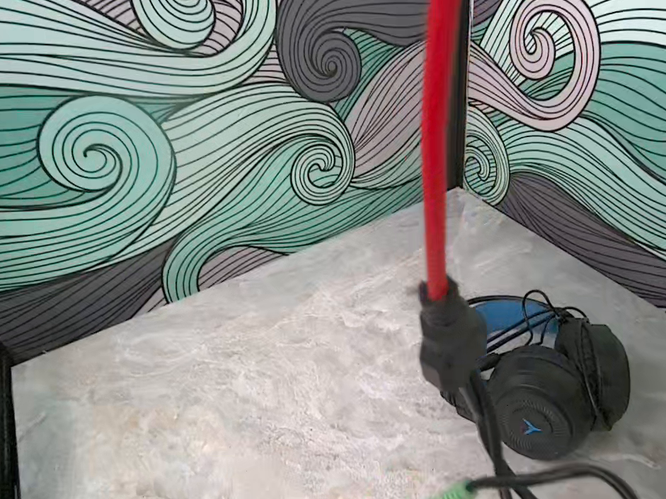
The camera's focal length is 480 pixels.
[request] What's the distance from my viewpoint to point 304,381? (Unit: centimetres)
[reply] 56.1cm
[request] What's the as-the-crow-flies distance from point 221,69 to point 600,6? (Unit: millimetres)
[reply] 485mm
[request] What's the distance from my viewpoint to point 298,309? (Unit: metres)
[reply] 0.661m
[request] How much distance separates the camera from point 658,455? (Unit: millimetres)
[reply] 410mm
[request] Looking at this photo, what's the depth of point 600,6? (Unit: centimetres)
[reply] 56.4cm
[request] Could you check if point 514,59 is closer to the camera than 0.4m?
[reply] no
